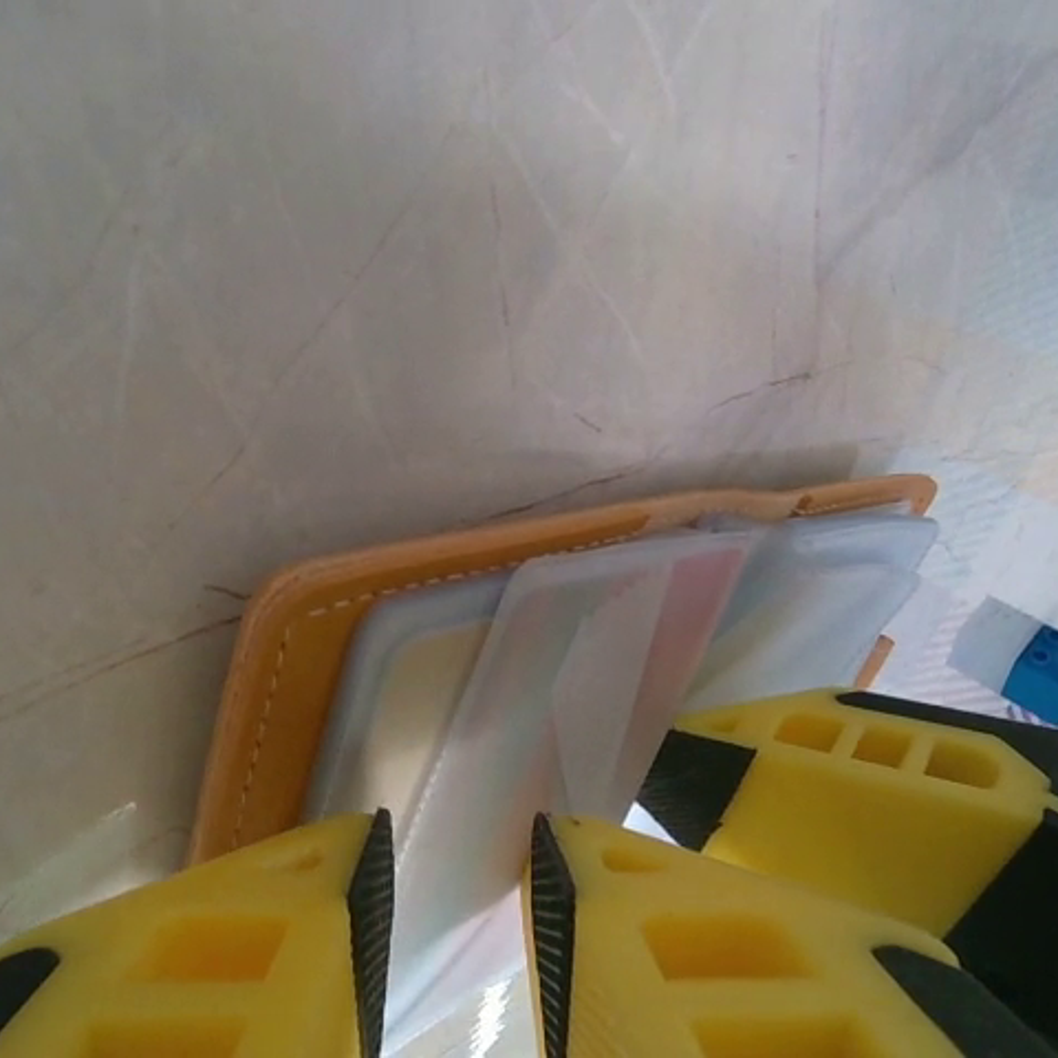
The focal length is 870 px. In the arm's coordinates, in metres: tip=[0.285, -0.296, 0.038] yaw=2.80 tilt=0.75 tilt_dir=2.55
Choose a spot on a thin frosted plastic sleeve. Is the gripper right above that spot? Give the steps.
Thin frosted plastic sleeve: at (525, 664)
Where the gripper would land: (401, 799)
Offset right in the image ≈ 0.018 m
Offset up in the image ≈ 0.010 m
Image right, in the arm's axes = (cos(yaw), sin(yaw)) = (cos(2.80), sin(2.80)) = (-0.942, 0.335)
Image up, in the arm's axes = (-sin(yaw), cos(yaw)) = (-0.335, -0.942)
Move = offset right × image right + offset up × image up = 0.018 × (-0.942, 0.335) + 0.010 × (-0.335, -0.942) = (-0.020, -0.003) m
New position = tip + move = (0.285, -0.296) + (-0.020, -0.003) = (0.265, -0.299) m
Length of the move = √((-0.020)² + (-0.003)²) = 0.02022 m
Lined up (within 0.02 m)? 0.02022 ≥ 0.02, so no
